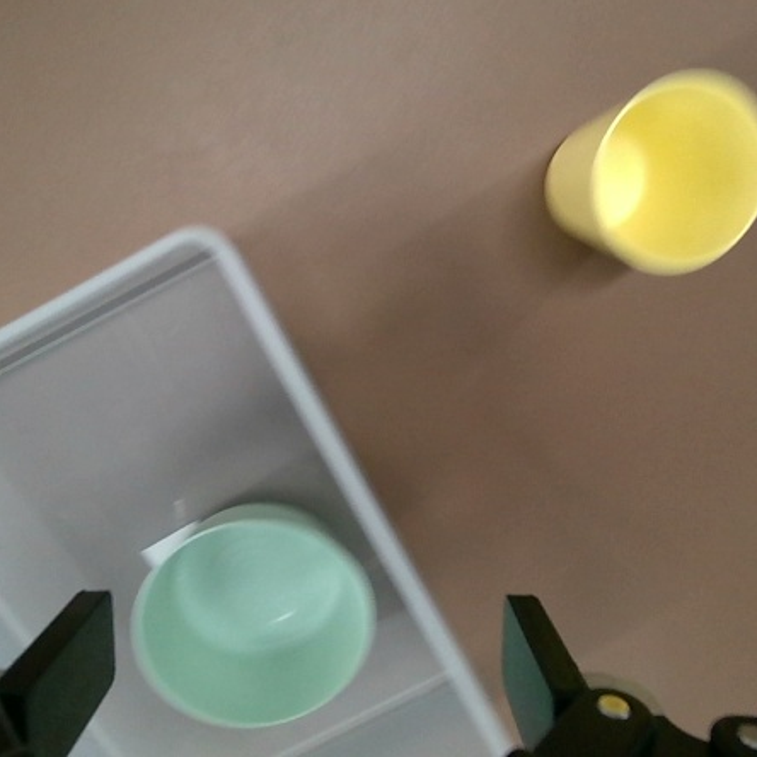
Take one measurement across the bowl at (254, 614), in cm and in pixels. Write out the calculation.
True span ≈ 11.5 cm
Opposite edges: (186, 542), (322, 704)
Apparent span = √((322 − 186)² + (704 − 542)²) = 212 px
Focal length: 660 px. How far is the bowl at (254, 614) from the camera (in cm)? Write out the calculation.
Depth = focal length × true span ÷ apparent span = 660 × 11.5 ÷ 212 = 35.8 cm
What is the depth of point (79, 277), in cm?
33.5
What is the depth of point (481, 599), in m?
0.399
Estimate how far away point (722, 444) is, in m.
0.389
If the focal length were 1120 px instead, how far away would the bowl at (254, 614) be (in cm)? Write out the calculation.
Depth = focal length × true span ÷ apparent span = 1120 × 11.5 ÷ 212 = 60.8 cm
